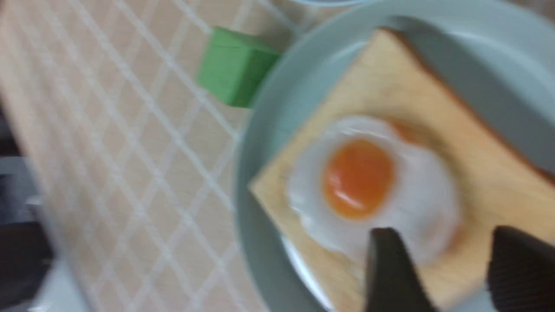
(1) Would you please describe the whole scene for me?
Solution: A pale blue-grey dish holds what looks like a slice of toast with a fried egg on it, resting on a beige surface with a pattern of crossing light lines. A green block sits beside the dish, and part of another rounded rim shows at the top edge. Dark, blurry shapes appear at the left edge and at the bottom right.
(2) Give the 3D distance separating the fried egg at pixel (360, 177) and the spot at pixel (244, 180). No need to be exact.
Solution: ~84 mm
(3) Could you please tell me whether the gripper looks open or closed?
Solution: The gripper appears to be open, with a gap between its two dark fingertips.
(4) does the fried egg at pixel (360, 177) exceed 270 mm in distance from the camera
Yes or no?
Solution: no
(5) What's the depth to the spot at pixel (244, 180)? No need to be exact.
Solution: ~240 mm
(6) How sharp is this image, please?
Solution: The image is quite blurry, with soft edges throughout.
